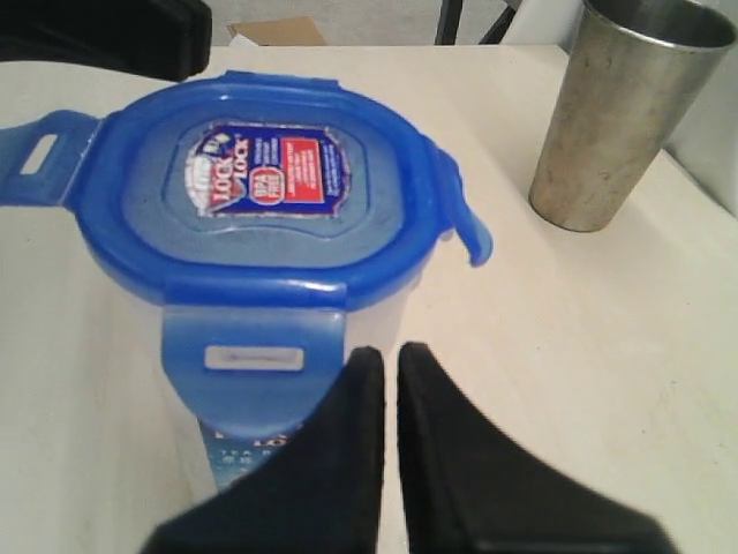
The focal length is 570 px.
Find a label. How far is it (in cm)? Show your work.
Position in the image: (247, 167)
Edges: (186, 169), (347, 169)
Span in pixels = 347 - 186 = 161 px
Actual span ≈ 3.8 cm
Distance = focal length · actual span / span in pixels = 570 · 3.8 / 161 = 13.5 cm
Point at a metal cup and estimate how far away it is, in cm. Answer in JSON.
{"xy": [644, 54], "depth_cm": 31.0}
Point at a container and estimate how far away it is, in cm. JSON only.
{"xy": [272, 210], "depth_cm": 12.5}
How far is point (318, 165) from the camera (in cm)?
13.9
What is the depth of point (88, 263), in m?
0.333
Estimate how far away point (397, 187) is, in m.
0.136
